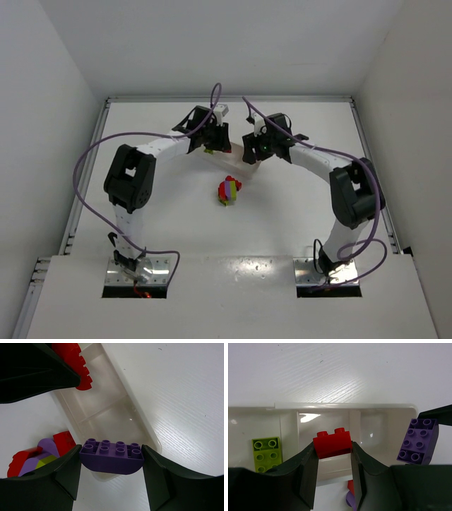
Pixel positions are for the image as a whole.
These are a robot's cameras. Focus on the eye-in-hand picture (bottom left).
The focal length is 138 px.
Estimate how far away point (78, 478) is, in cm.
12.5
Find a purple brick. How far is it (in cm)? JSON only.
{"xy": [112, 458], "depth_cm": 13.1}
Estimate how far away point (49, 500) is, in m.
0.070
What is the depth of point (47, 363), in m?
0.115
